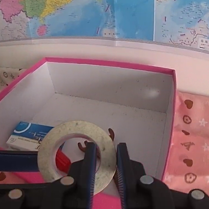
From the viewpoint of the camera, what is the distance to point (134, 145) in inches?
11.87

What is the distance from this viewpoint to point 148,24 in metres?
0.28

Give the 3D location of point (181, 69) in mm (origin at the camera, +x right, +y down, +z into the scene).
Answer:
(153, -71, 309)

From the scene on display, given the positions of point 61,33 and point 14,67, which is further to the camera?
point 14,67

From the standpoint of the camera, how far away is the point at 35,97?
369 mm

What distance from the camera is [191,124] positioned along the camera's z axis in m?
0.33

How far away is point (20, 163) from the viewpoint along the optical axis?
0.13 metres

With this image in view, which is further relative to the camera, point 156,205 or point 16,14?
point 16,14

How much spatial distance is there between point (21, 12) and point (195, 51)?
1.421 ft

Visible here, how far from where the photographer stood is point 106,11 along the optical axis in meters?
0.30

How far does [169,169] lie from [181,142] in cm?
6.9

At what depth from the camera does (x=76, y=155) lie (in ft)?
0.98

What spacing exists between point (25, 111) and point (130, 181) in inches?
12.78

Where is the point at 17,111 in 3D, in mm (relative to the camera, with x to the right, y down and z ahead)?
(-180, 15, 320)

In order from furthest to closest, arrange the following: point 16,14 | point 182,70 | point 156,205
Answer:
1. point 16,14
2. point 182,70
3. point 156,205

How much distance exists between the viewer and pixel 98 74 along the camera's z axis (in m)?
0.35

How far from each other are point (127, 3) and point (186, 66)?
16.6 centimetres
